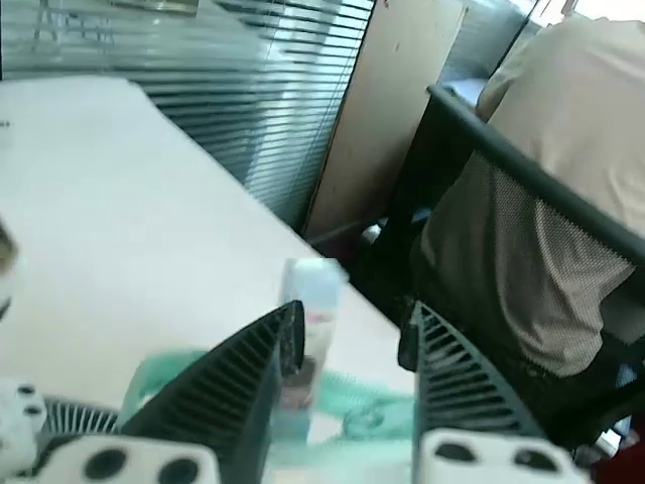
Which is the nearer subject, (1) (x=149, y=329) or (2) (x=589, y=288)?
(1) (x=149, y=329)

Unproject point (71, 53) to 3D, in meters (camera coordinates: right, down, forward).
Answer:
(-0.350, -0.253, 0.612)

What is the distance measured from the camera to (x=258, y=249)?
47.8 centimetres

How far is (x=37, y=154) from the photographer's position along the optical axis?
1.455 ft

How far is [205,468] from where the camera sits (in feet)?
0.235

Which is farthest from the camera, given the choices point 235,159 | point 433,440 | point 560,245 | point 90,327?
point 235,159

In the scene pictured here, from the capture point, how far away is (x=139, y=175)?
482 millimetres

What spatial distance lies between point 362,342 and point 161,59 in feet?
1.867

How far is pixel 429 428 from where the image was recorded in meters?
0.082

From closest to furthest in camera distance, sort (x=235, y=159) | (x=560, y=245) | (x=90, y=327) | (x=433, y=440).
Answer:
(x=433, y=440), (x=90, y=327), (x=560, y=245), (x=235, y=159)

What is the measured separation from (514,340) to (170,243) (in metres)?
0.568

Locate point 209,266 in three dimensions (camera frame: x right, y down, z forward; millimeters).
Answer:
(-117, 23, 436)

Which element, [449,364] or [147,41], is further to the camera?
[147,41]

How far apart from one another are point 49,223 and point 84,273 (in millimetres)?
61

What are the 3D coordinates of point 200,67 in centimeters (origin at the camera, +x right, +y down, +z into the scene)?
(-22.8, -30.4, 79.2)

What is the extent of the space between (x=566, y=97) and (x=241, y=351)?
2.413 feet

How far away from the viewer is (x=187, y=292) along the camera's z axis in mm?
404

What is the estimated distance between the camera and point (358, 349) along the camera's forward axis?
1.426ft

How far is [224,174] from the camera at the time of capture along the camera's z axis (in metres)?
0.545

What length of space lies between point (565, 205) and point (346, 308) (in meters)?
0.311

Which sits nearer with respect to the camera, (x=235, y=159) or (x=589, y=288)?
(x=589, y=288)

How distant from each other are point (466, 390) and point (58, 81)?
24.16 inches

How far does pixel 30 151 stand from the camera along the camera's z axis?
44.3 centimetres
